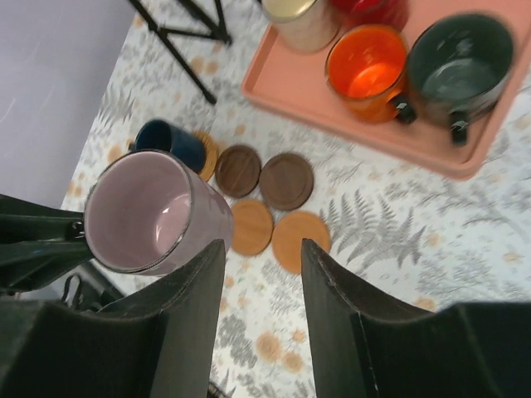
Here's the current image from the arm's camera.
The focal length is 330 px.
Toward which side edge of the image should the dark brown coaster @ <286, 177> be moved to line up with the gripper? left
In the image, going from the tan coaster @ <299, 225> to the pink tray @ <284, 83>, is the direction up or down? up
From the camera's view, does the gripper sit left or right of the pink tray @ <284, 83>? left
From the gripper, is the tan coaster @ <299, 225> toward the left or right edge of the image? right
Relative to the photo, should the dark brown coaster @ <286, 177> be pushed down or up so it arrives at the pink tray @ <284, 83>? up
